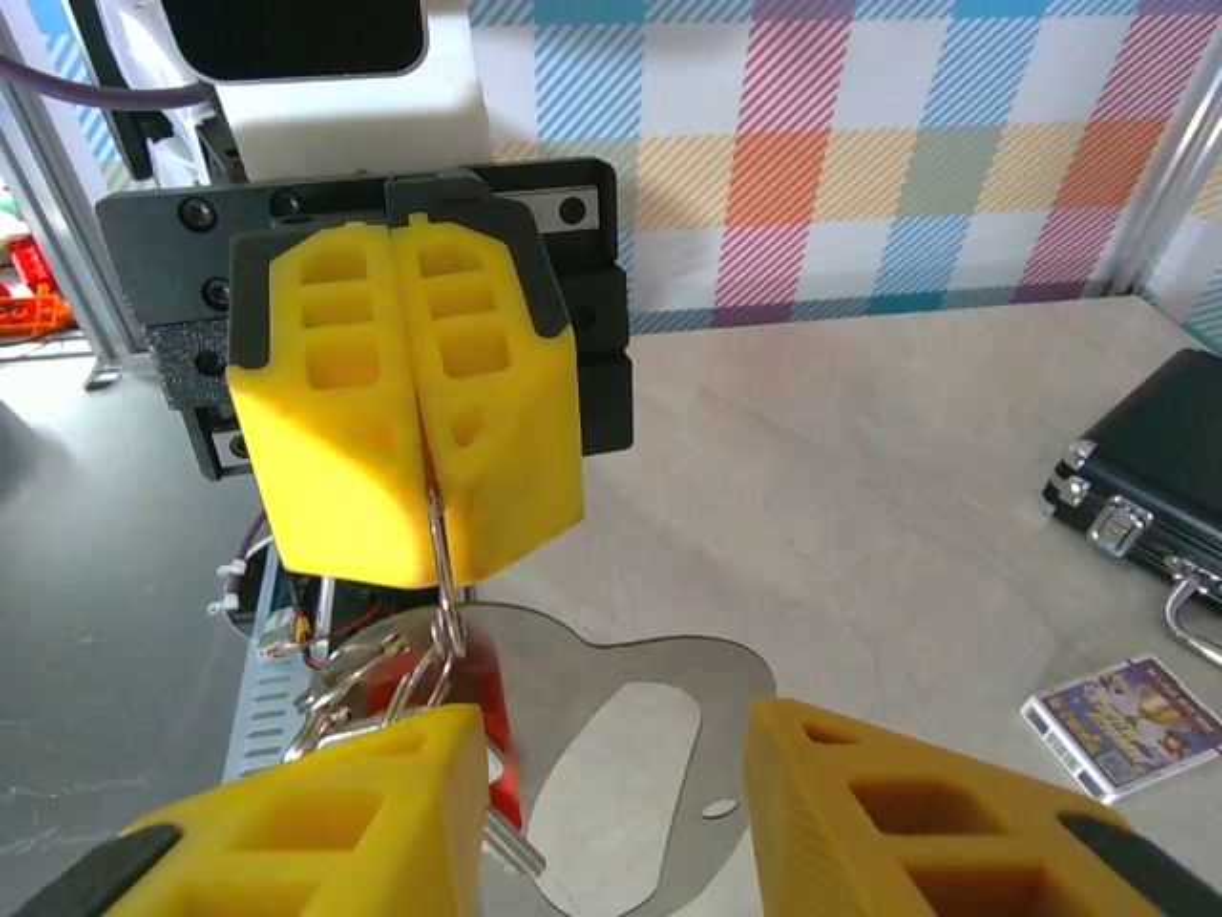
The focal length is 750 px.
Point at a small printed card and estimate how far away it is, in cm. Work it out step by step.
Location: (1121, 726)
Edges: (1101, 671), (1148, 781)
Apparent size = sqrt((1148 - 1101)**2 + (781 - 671)**2) = 120 px
True size ~ 6.0 cm
Depth = focal length * true size / apparent size = 750 * 6.0 / 120 = 37.5 cm
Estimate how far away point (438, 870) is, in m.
0.072
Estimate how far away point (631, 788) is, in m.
0.388
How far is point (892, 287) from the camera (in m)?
0.799
